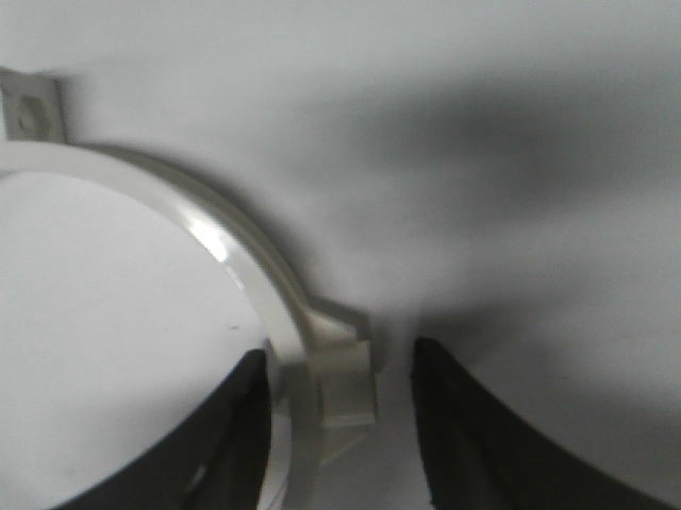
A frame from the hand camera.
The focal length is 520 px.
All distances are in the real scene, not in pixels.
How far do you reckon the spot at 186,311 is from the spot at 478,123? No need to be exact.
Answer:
9 centimeters.
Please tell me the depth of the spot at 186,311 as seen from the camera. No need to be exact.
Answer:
14 centimeters.
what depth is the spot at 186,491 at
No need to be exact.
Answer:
6 centimeters.
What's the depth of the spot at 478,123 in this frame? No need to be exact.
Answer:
12 centimeters.
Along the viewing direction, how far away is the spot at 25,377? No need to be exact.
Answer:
14 centimeters.
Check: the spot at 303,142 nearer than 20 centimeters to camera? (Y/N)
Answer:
Y.
